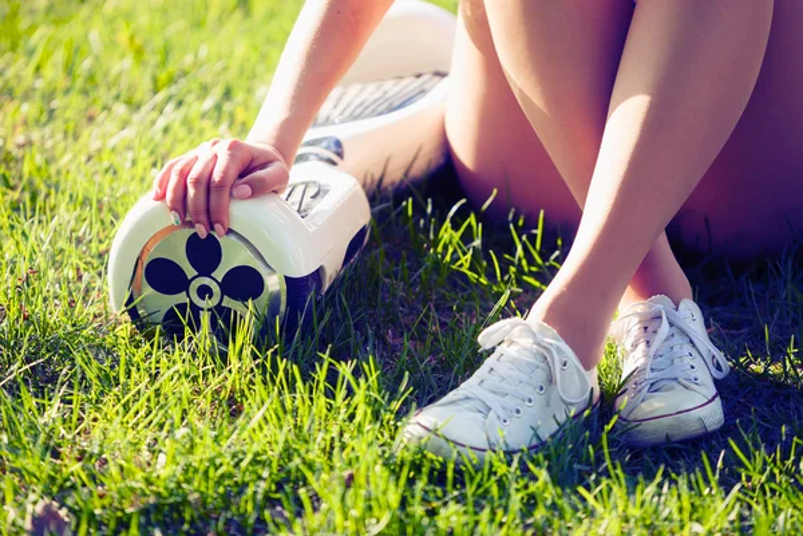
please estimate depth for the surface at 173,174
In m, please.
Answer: Roughly 1.40 m.
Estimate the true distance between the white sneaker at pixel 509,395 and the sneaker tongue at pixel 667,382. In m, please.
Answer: Roughly 0.16 m.
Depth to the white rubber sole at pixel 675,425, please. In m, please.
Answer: Roughly 1.33 m.
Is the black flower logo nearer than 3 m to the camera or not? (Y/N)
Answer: Y.
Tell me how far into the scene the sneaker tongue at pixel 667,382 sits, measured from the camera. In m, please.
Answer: Roughly 1.36 m.
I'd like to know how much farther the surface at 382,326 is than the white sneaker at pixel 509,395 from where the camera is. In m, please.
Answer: Roughly 0.21 m.
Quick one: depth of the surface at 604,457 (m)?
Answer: Roughly 1.31 m.
